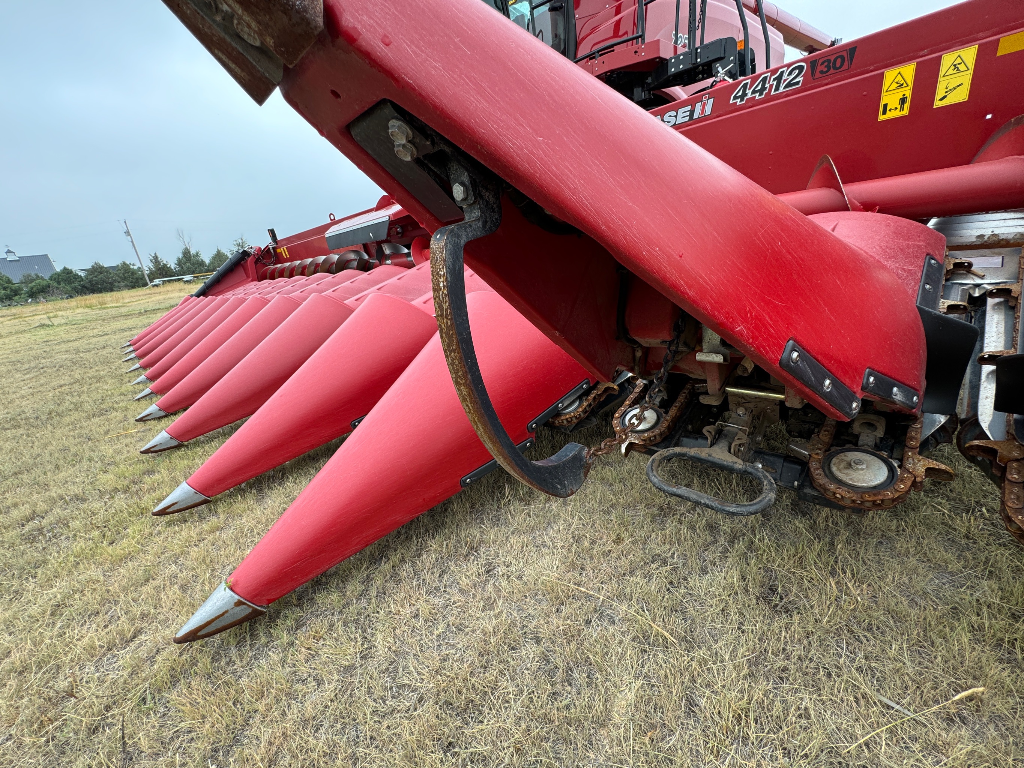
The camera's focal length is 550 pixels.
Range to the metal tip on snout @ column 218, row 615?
109.4 centimeters
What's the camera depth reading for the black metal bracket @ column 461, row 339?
68.2 centimeters
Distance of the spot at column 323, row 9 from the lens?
61.7 centimeters
